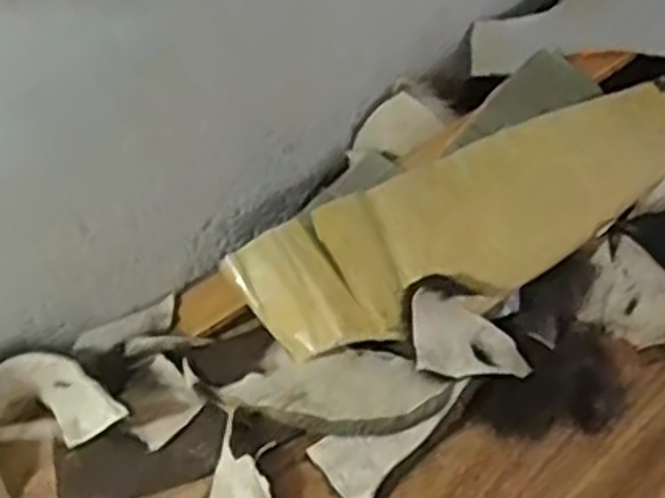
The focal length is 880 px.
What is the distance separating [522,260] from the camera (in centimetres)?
69.9

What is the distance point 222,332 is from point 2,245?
200 millimetres

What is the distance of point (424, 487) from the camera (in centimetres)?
60.3

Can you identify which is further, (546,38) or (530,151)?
(546,38)

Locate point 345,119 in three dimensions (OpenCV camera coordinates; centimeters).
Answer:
(1.2, -11.8, 80.6)

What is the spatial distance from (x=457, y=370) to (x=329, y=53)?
310 millimetres

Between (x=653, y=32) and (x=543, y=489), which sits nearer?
(x=543, y=489)

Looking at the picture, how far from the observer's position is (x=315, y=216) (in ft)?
2.361

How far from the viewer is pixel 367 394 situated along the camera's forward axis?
2.141ft

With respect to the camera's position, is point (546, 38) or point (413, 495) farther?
point (546, 38)

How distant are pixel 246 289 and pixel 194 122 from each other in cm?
13.7

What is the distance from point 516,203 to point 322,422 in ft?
0.794

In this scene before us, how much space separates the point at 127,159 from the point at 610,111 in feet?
1.352

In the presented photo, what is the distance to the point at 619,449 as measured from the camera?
2.019 feet

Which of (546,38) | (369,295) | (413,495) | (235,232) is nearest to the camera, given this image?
(413,495)

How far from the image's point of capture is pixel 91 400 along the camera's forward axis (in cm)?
63.5

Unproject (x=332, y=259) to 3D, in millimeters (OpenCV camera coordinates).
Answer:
(0, 8, 709)

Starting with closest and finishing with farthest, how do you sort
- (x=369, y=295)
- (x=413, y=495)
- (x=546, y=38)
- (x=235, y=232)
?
(x=413, y=495) → (x=369, y=295) → (x=235, y=232) → (x=546, y=38)

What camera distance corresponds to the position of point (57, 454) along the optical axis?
638 mm

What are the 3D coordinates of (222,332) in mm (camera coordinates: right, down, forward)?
(-91, 69, 733)

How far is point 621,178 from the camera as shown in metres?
0.745

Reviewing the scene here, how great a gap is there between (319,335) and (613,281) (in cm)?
24.9

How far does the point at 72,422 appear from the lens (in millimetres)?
654
